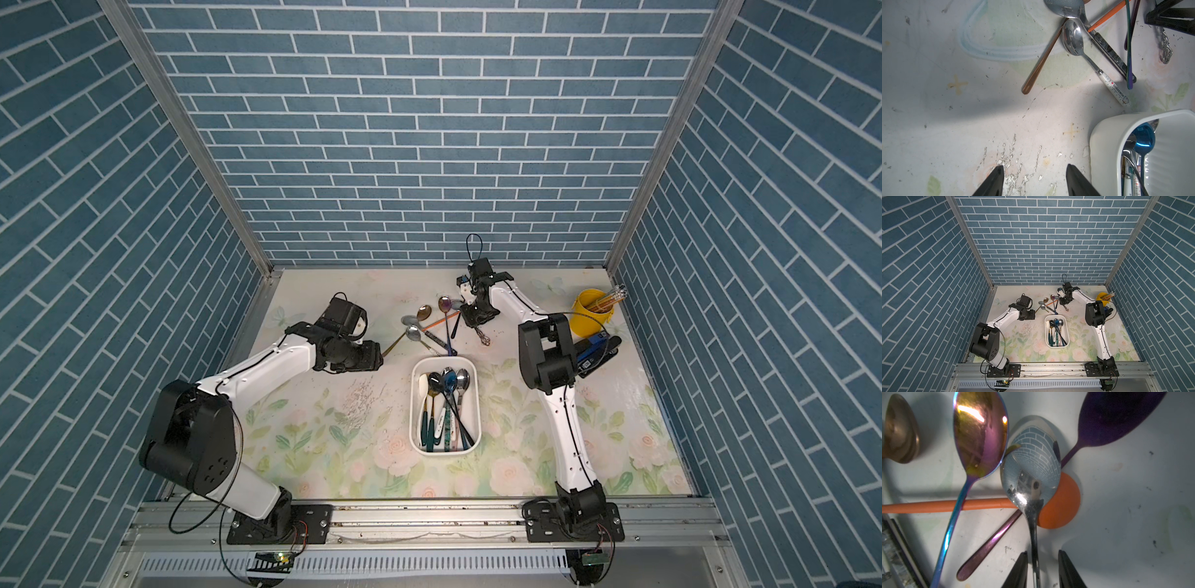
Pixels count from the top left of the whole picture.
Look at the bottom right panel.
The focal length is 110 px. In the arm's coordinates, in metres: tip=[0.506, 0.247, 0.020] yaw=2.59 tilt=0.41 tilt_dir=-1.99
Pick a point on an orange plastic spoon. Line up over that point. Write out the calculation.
Orange plastic spoon: at (1059, 502)
Spot straight below the gripper: (1039, 554)
Gap right in the picture ~ 0.016 m
Gap up in the picture ~ 0.043 m
Picture right, in the arm's axes = (cos(yaw), sin(yaw)) = (cos(2.59), sin(2.59)) = (-0.852, 0.524)
Picture up, in the arm's axes = (-sin(yaw), cos(yaw)) = (-0.524, -0.852)
Move = gap right * picture right + gap up * picture up = 0.016 * (-0.852, 0.524) + 0.043 * (-0.524, -0.852) = (-0.036, -0.028) m
New position = tip + move = (0.506, 0.247) + (-0.036, -0.028) = (0.470, 0.219) m
Distance to move = sqrt((-0.036)**2 + (-0.028)**2) = 0.046 m
Lined up before moving (within 0.02 m)? 0.046 >= 0.02, so no
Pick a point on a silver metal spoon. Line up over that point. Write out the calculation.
Silver metal spoon: at (1031, 473)
Spot straight below the gripper: (1039, 554)
Gap right in the picture ~ -0.005 m
Gap up in the picture ~ 0.064 m
Picture right, in the arm's axes = (cos(yaw), sin(yaw)) = (cos(2.59), sin(2.59)) = (-0.852, 0.524)
Picture up, in the arm's axes = (-sin(yaw), cos(yaw)) = (-0.524, -0.852)
Move = gap right * picture right + gap up * picture up = -0.005 * (-0.852, 0.524) + 0.064 * (-0.524, -0.852) = (-0.029, -0.057) m
New position = tip + move = (0.506, 0.247) + (-0.029, -0.057) = (0.477, 0.190) m
Distance to move = sqrt((-0.029)**2 + (-0.057)**2) = 0.064 m
Lined up before moving (within 0.02 m)? 0.064 >= 0.02, so no
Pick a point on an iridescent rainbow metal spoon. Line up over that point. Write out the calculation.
Iridescent rainbow metal spoon: at (980, 434)
Spot straight below the gripper: (1039, 554)
Gap right in the picture ~ -0.039 m
Gap up in the picture ~ 0.088 m
Picture right, in the arm's axes = (cos(yaw), sin(yaw)) = (cos(2.59), sin(2.59)) = (-0.852, 0.524)
Picture up, in the arm's axes = (-sin(yaw), cos(yaw)) = (-0.524, -0.852)
Move = gap right * picture right + gap up * picture up = -0.039 * (-0.852, 0.524) + 0.088 * (-0.524, -0.852) = (-0.013, -0.095) m
New position = tip + move = (0.506, 0.247) + (-0.013, -0.095) = (0.493, 0.152) m
Distance to move = sqrt((-0.013)**2 + (-0.095)**2) = 0.096 m
Lined up before moving (within 0.02 m)? 0.096 >= 0.02, so no
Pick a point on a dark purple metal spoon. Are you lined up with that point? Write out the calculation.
Dark purple metal spoon: at (1118, 417)
Spot straight below the gripper: (1039, 554)
Gap right in the picture ~ 0.055 m
Gap up in the picture ~ 0.098 m
Picture right, in the arm's axes = (cos(yaw), sin(yaw)) = (cos(2.59), sin(2.59)) = (-0.852, 0.524)
Picture up, in the arm's axes = (-sin(yaw), cos(yaw)) = (-0.524, -0.852)
Move = gap right * picture right + gap up * picture up = 0.055 * (-0.852, 0.524) + 0.098 * (-0.524, -0.852) = (-0.098, -0.055) m
New position = tip + move = (0.506, 0.247) + (-0.098, -0.055) = (0.408, 0.192) m
Distance to move = sqrt((-0.098)**2 + (-0.055)**2) = 0.112 m
Lined up (within 0.02 m)? 0.112 >= 0.02, so no
